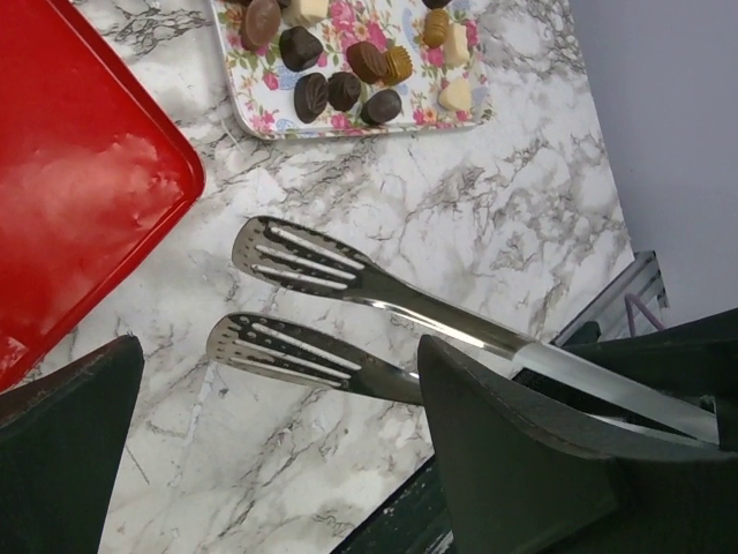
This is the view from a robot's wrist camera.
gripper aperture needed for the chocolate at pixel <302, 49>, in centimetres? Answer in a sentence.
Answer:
I'd put it at 3.0 cm.
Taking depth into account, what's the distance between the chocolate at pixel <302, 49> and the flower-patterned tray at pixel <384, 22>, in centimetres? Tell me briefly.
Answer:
Around 11.8 cm, point to point.
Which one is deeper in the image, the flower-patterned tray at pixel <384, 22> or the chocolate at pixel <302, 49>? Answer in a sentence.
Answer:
The more distant is the flower-patterned tray.
